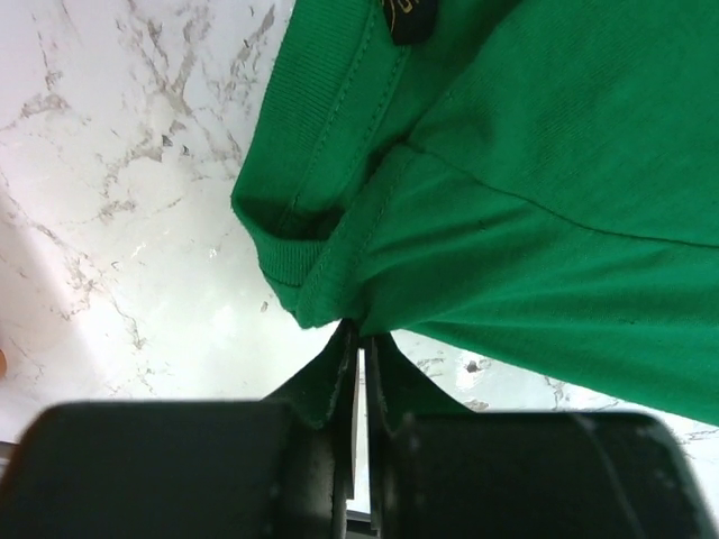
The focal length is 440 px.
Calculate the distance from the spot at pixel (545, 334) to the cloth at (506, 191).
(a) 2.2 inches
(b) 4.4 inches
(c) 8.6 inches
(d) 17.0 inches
a
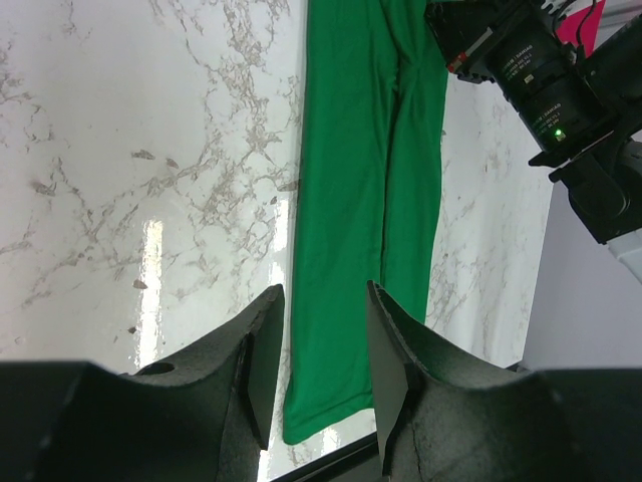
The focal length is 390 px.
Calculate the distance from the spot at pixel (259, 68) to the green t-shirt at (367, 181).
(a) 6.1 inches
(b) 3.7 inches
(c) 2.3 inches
a
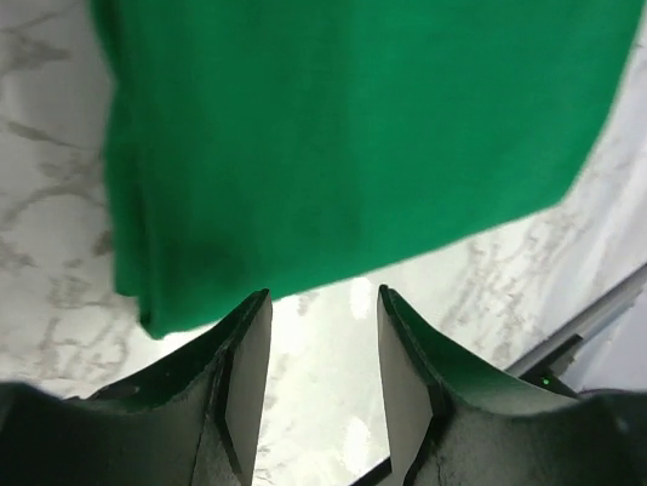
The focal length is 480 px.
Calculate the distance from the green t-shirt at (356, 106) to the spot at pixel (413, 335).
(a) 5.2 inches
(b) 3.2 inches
b
